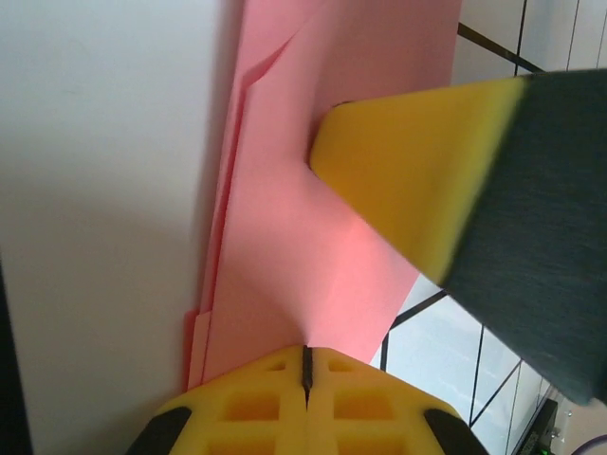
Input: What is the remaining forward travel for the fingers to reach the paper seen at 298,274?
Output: 0.7cm
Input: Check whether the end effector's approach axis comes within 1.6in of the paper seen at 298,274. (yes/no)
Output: yes
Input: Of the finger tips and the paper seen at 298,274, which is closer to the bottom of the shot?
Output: the finger tips
